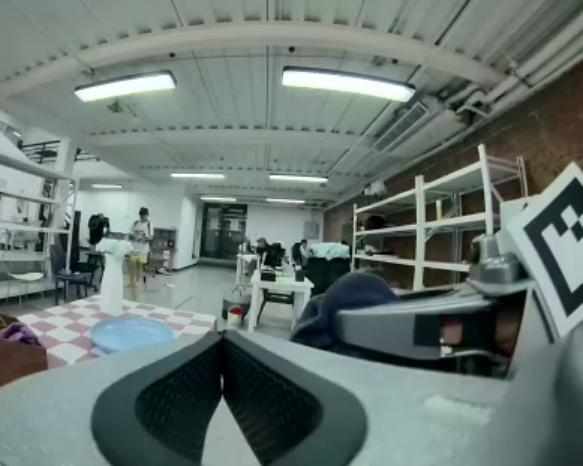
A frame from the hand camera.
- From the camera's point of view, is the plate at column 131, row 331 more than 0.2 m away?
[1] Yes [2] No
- 1
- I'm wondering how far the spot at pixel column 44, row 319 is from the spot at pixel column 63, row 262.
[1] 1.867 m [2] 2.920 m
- 2
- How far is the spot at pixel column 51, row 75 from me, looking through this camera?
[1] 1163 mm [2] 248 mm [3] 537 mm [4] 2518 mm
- 1
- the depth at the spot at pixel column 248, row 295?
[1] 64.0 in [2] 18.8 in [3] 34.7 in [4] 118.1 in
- 4
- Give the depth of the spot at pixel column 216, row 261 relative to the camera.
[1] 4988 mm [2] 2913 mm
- 1
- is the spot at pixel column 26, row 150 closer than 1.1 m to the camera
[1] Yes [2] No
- 2
